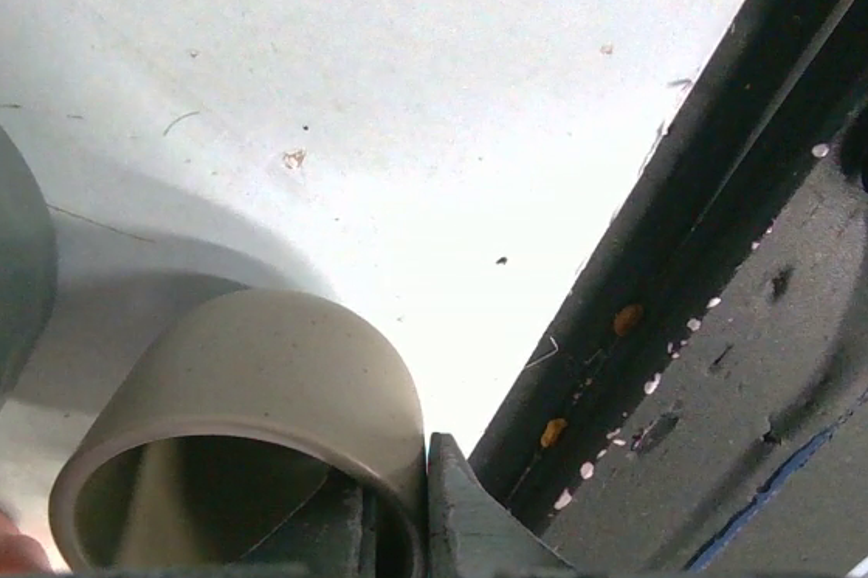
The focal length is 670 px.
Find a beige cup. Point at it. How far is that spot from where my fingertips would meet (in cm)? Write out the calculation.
Where the fingertips would meet: pixel (415, 444), depth ≈ 14.9 cm
Beige cup: pixel (265, 397), depth ≈ 10.2 cm
Forward = object depth - fingertip depth = 10.2 - 14.9 = -4.7 cm
Right of the fingertips ≈ -2.2 cm
Down from the fingertips ≈ -1.3 cm
Straight-line distance = √(forward² + right² + down²) = √((-4.7)² + (-2.2)² + (-1.3)²) = 5.3 cm
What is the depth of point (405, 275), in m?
0.155
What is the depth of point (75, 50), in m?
0.121
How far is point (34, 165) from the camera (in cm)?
13.1
